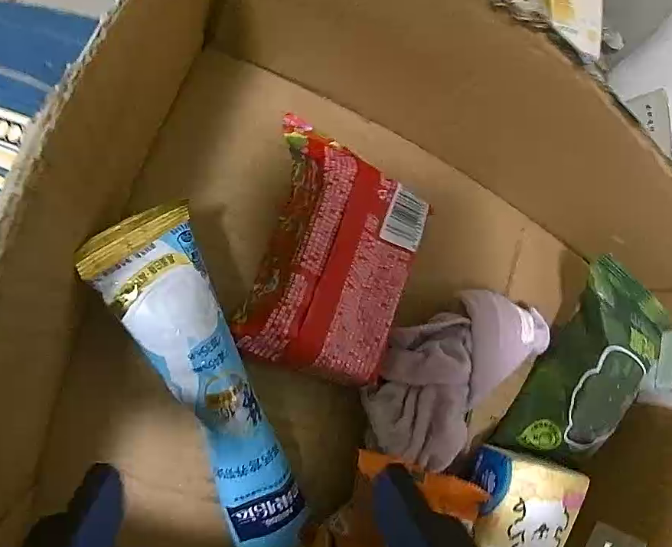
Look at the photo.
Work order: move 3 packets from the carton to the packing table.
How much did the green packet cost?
Can't tell from the photo.
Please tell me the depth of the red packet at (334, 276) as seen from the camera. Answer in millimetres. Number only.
187
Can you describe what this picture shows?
An open cardboard box holds several colourful packets and a bunched-up, pale purple cloth, with dark gripper tips at the bottom of the view.
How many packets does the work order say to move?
3 packets
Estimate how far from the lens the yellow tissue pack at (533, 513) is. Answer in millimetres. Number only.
199
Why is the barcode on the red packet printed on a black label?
The barcode on the red packet is on a white patch, not a black one.
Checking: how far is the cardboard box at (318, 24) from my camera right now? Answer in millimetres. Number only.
175
